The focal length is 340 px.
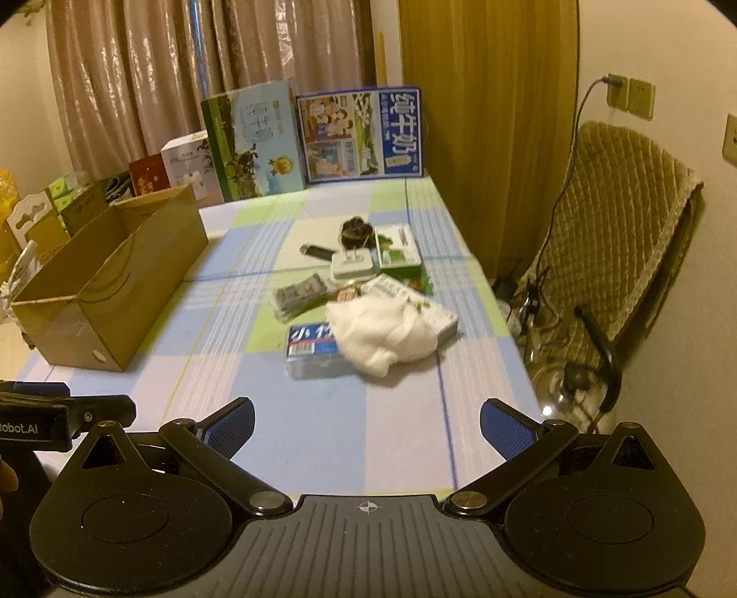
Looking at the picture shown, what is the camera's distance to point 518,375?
1.092ft

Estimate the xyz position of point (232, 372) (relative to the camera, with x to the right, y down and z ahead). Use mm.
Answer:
(-155, 62, 370)

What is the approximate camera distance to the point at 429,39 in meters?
0.62

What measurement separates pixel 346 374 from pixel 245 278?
263 mm

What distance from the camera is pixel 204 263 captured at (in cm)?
56.4

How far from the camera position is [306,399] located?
0.34 m

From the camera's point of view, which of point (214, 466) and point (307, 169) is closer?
point (214, 466)

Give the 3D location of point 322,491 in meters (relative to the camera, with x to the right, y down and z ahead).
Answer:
(-0.039, 0.146, 0.261)

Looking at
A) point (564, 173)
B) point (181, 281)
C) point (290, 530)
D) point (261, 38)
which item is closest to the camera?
point (290, 530)

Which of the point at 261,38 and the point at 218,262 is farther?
the point at 261,38

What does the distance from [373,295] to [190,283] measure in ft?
1.07

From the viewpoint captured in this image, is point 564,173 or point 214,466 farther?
point 564,173

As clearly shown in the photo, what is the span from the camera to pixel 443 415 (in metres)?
0.31

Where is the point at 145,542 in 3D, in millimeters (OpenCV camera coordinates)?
(-36, 36, 38)

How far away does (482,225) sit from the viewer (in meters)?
0.98

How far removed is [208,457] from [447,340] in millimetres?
338

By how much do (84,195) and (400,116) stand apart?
1.36m

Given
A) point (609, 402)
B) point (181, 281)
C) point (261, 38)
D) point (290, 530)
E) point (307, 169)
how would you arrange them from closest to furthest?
point (290, 530) → point (609, 402) → point (181, 281) → point (307, 169) → point (261, 38)

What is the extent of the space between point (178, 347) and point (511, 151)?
0.92m

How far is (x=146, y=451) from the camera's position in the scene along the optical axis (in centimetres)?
7.1

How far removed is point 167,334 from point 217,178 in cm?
47.0

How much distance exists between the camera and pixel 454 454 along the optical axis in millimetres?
277

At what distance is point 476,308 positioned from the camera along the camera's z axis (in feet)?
1.38
